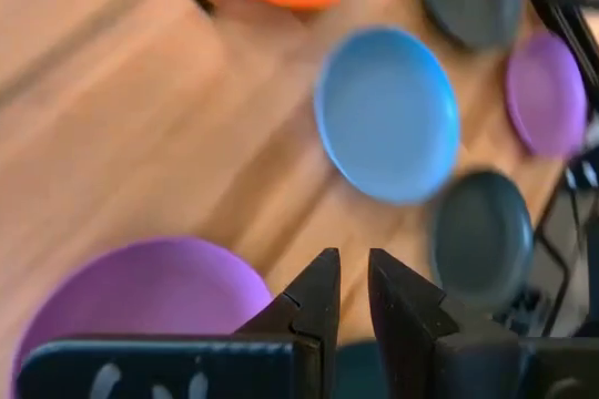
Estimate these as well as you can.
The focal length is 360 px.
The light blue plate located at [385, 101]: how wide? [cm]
19.8 cm
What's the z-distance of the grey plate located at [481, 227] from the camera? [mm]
504 mm
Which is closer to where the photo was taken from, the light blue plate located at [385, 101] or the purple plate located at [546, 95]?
the light blue plate
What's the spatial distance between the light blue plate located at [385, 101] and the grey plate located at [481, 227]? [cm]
22.7 cm
